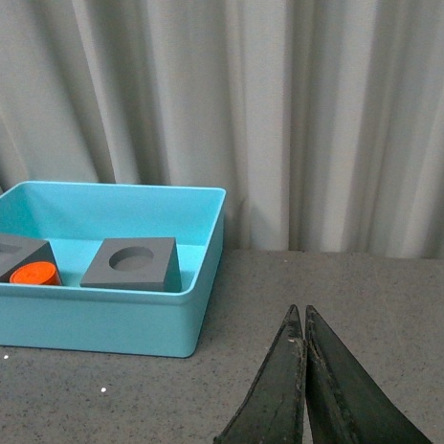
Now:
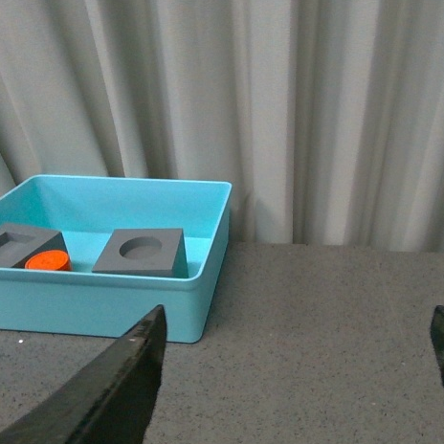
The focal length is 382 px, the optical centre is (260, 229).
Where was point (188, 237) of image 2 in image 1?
[180, 245]
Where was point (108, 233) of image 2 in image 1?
[98, 242]
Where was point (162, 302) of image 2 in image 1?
[153, 317]
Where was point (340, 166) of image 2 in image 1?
[337, 171]
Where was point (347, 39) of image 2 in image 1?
[344, 41]
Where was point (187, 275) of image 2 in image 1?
[179, 287]
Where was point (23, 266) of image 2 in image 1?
[8, 279]
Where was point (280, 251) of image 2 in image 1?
[276, 258]
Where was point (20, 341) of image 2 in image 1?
[5, 356]
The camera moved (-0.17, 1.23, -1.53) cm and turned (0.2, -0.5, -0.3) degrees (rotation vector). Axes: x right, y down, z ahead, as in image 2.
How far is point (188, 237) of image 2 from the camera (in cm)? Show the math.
In image 1: (180, 245)
Lens distortion: small
With the camera's turn undone = (180, 245) rotated by (-0.2, 0.5, 0.3) degrees = (183, 246)
Shift in y = 246 - 237 = 9 px, too small to triangulate
Depth ≈ 62.5 cm
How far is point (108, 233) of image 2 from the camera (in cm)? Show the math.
In image 1: (98, 242)
Lens distortion: small
With the camera's turn undone = (98, 242) rotated by (-0.2, 0.5, 0.3) degrees = (102, 242)
Shift in y = 242 - 233 = 9 px, too small to triangulate
Depth ≈ 63.3 cm
